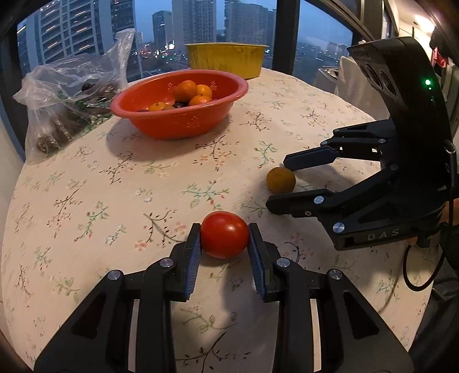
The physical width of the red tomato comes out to 0.030 metres.
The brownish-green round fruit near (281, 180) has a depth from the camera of 0.150 metres.
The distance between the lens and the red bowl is 0.185 metres.
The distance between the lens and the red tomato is 0.103 metres.
